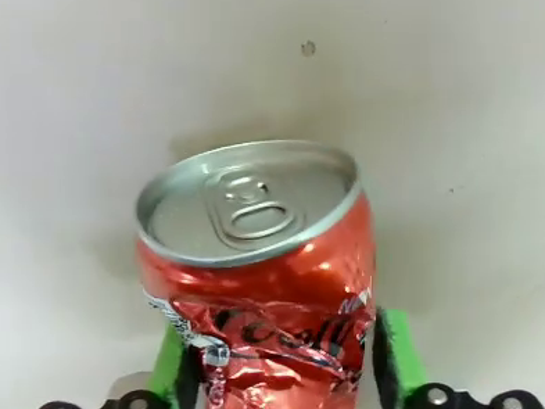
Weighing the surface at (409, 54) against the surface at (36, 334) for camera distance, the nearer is the surface at (409, 54).
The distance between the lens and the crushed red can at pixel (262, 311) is 0.107 m.
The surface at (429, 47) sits 0.125 m from the camera.
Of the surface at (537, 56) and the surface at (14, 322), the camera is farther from the surface at (14, 322).
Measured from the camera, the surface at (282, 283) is 0.104 m away.
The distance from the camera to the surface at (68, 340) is 0.159 m.
